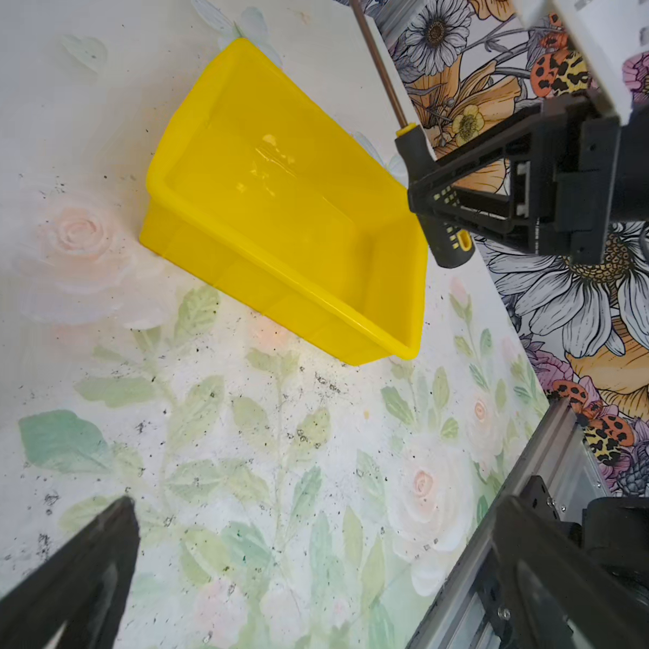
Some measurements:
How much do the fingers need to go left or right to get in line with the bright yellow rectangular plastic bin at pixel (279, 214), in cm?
3.8 cm left
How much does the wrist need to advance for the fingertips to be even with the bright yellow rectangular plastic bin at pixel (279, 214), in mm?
Around 310 mm
